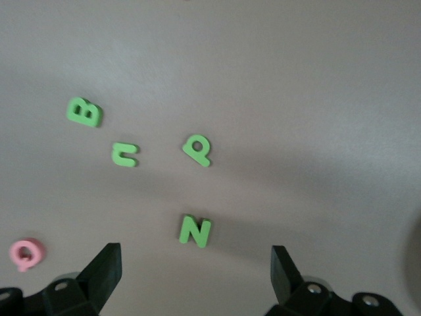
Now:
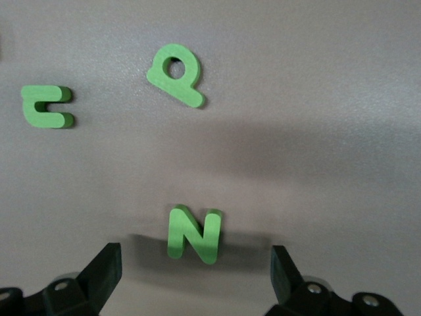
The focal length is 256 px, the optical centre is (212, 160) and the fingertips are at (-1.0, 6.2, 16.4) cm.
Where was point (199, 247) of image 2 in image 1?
[197, 238]
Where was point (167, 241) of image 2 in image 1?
[180, 233]
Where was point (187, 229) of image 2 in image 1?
[192, 228]
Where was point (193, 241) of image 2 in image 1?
[194, 235]
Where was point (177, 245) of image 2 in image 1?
[185, 236]
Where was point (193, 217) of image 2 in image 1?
[196, 221]
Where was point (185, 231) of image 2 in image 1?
[191, 229]
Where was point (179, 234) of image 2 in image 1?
[187, 230]
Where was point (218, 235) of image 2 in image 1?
[208, 233]
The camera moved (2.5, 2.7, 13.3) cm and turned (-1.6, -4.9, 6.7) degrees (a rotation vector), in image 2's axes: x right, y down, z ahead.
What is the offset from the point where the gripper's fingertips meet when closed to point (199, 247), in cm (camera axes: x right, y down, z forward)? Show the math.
Match in image 1: (197, 238)
Lens distortion: small
Corrected for the turn = (197, 238) rotated by (1.6, 4.9, -6.7) degrees = (228, 230)
Shift in x = 228 - 199 = 29 px
Pixels from centre = 228 - 212 = 16 px
Depth = (focal length * move right - pixels from centre * move ahead) / shift = (256 * 2.5 - 16 * 13.3) / 29 = (640 - 212.8) / 29 = 427.2 / 29 = 14.7 cm
Right of the camera = (x - centre x) * depth / focal length = (199 - 212) * 14.7 / 256 = -0.7 cm
Down from the camera = (y - centre y) * depth / focal length = (247 - 160) * 14.7 / 256 = 5.0 cm
Offset = (right, down, depth) - fingertips = (-0.7, 5.0, 14.7) - (-1.0, 6.2, 16.4) = (0.3, -1.2, -1.7) cm
If I closed now, would that point be between the fingertips? maybe
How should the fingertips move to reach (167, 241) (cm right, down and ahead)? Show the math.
Match in image 1: (180, 233)
Lens distortion: small
Corrected for the turn = (180, 233) rotated by (1.6, 4.9, -6.7) degrees = (210, 227)
Shift in x = 210 - 167 = 43 px
Pixels from centre = 210 - 212 = -2 px
Depth = (focal length * move right - pixels from centre * move ahead) / shift = (256 * 2.5 - (-2) * 13.3) / 43 = (640 - (-26.6)) / 43 = 666.6 / 43 = 15.5 cm
Right of the camera = (x - centre x) * depth / focal length = (167 - 212) * 15.5 / 256 = -2.7 cm
Down from the camera = (y - centre y) * depth / focal length = (241 - 160) * 15.5 / 256 = 4.9 cm
Offset = (right, down, depth) - fingertips = (-2.7, 4.9, 15.5) - (-1.0, 6.2, 16.4) = (-1.7, -1.3, -0.9) cm
If I closed now, would that point be between the fingertips? maybe
